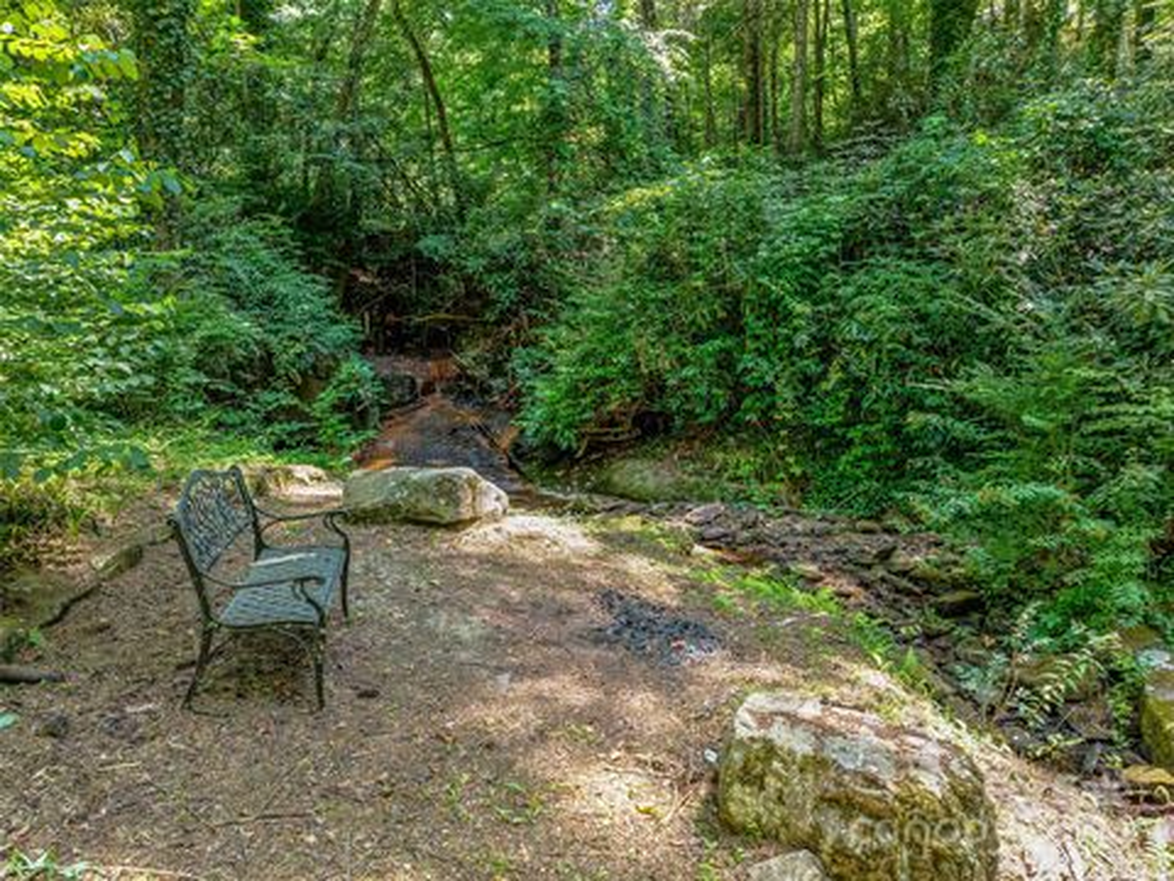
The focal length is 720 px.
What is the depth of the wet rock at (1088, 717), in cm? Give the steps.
Opposite edges: (1065, 719), (1112, 719)
True size ≈ 27.8 cm
Size in pixels = 1112 - 1065 = 47 px
Distance = focal length × true size / size in pixels = 720 × 27.8 / 47 = 425.9 cm
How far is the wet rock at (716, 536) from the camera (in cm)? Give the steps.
Opposite edges: (698, 535), (733, 535)
True size ≈ 33.4 cm
Size in pixels = 733 - 698 = 35 px
Distance = focal length × true size / size in pixels = 720 × 33.4 / 35 = 687.1 cm
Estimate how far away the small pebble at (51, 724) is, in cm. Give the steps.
Opposite edges: (37, 727), (70, 727)
True size ≈ 12.9 cm
Size in pixels = 70 - 37 = 33 px
Distance = focal length × true size / size in pixels = 720 × 12.9 / 33 = 281.5 cm
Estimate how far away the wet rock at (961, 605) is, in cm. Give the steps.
Opposite edges: (934, 608), (983, 598)
True size ≈ 37.8 cm
Size in pixels = √((983 - 934)² + (608 - 598)²) = 50 px
Distance = focal length × true size / size in pixels = 720 × 37.8 / 50 = 544.3 cm
